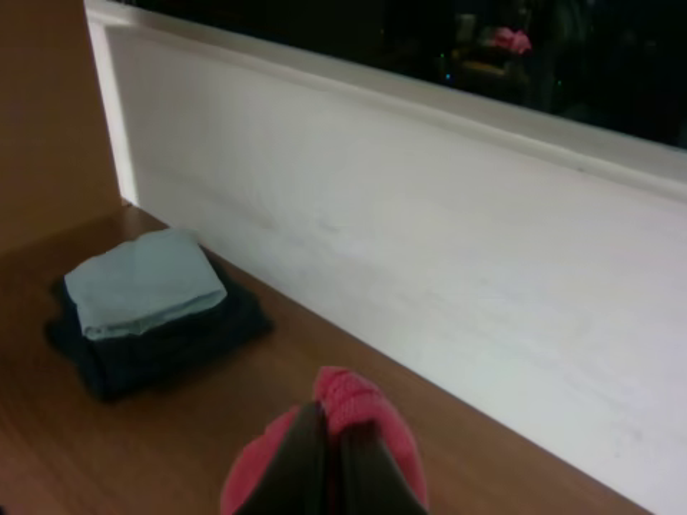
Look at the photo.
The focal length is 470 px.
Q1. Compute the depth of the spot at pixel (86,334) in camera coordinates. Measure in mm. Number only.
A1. 617

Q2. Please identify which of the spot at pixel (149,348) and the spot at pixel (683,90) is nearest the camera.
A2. spot at pixel (149,348)

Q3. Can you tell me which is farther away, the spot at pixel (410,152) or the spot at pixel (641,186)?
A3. spot at pixel (410,152)

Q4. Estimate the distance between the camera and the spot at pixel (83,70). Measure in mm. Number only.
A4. 818

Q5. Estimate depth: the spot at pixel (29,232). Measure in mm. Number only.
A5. 843

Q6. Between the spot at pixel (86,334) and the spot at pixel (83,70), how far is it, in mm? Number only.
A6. 499

